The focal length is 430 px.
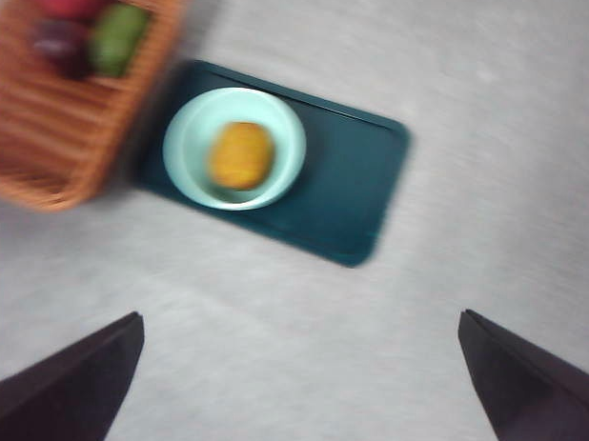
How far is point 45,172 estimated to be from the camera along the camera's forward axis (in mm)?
458

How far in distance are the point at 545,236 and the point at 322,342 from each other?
0.234 metres

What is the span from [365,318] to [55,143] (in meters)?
0.372

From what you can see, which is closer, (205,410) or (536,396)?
(536,396)

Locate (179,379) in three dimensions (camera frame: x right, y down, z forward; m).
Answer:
(-0.106, 0.147, 0.399)

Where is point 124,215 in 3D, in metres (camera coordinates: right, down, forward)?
(-0.176, -0.005, 0.448)

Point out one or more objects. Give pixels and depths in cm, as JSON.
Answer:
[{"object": "golden-brown fruit", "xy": [242, 154], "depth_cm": 39.9}, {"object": "green fruit", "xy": [117, 36], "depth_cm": 43.4}, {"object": "mint-green bowl", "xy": [189, 147], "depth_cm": 41.1}, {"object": "flat black rectangular tray", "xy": [340, 194], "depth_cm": 43.3}, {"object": "brown wicker basket", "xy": [56, 127], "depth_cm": 47.2}]

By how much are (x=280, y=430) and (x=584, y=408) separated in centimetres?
34.8

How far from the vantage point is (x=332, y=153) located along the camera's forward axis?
0.446 metres

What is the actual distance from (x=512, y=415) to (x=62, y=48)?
0.489m

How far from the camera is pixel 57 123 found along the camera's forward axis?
474mm

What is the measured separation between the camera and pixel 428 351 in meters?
0.388

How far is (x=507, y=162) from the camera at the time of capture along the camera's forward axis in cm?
43.0

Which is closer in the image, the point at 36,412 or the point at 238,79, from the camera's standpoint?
the point at 36,412

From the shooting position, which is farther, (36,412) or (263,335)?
(263,335)

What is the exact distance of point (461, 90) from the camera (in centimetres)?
45.5

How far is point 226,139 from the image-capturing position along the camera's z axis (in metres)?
0.405

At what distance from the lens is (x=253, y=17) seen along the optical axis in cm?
50.0
